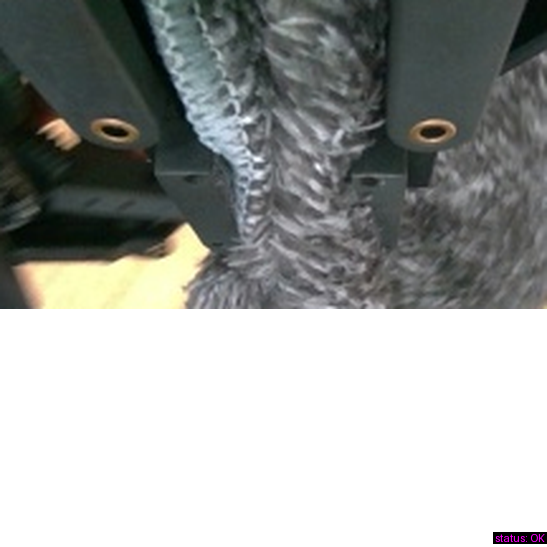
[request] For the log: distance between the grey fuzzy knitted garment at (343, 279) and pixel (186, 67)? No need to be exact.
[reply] 5 centimeters.
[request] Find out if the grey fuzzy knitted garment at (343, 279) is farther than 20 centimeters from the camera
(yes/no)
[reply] No.
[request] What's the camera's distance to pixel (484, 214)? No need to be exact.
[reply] 13 centimeters.
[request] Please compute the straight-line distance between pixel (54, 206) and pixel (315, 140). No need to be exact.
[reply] 12 centimeters.
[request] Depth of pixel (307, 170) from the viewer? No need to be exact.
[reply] 8 centimeters.
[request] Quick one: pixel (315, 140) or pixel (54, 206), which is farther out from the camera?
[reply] Pixel (54, 206).
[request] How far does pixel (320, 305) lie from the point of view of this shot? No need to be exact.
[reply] 10 centimeters.
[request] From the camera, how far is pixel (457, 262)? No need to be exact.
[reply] 12 centimeters.
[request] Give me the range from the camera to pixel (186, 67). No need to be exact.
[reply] 7 centimeters.
